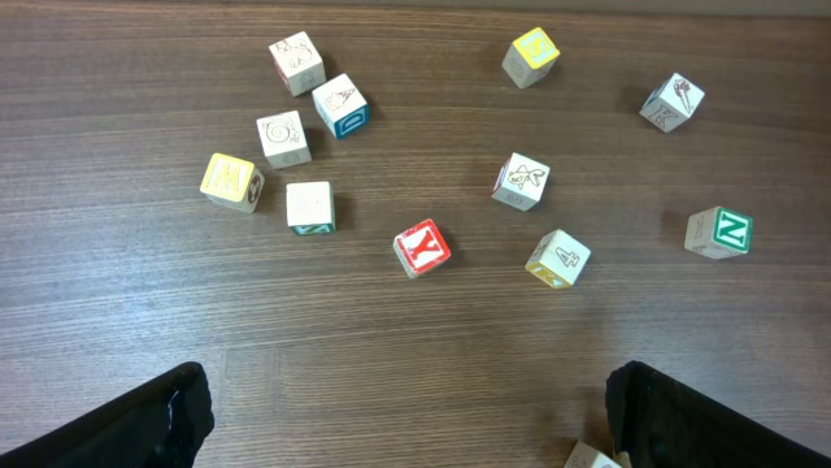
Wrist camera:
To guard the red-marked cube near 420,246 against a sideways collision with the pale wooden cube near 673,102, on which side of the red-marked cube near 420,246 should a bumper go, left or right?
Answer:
right
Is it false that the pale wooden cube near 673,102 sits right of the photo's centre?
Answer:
no
